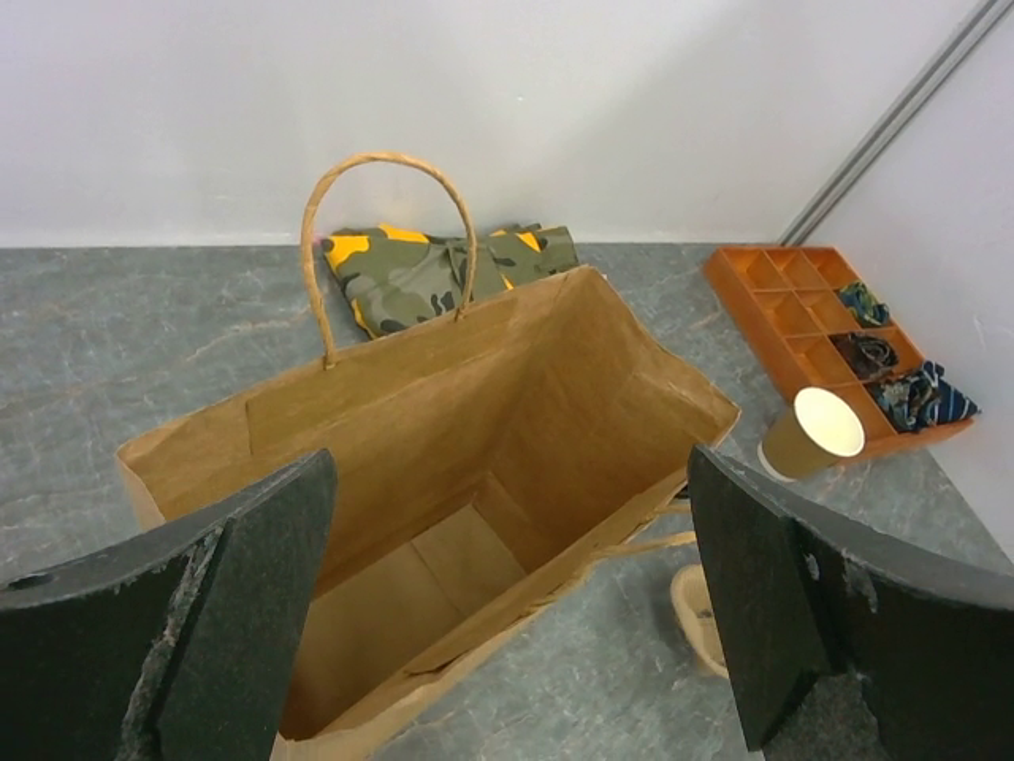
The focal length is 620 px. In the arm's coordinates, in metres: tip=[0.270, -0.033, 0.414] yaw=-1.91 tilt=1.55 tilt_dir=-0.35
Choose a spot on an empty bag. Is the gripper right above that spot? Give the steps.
Empty bag: pixel (476, 460)
Where the gripper would land: (356, 735)
Error right in the image: about 0.060 m
Error up in the image: about 0.188 m
Image right, in the arm's axes = (cos(yaw), sin(yaw)) = (cos(-1.91), sin(-1.91)) = (-0.333, -0.943)
Image up, in the arm's axes = (-sin(yaw), cos(yaw)) = (0.943, -0.333)
Move = error right * image right + error up * image up = 0.060 * (-0.333, -0.943) + 0.188 * (0.943, -0.333) = (0.157, -0.119) m
Target = tip + move = (0.270, -0.033) + (0.157, -0.119) = (0.427, -0.152) m
Distance to move = sqrt(0.157^2 + (-0.119)^2) = 0.197 m
Lined up (within 0.02 m)? 0.197 >= 0.02, so no
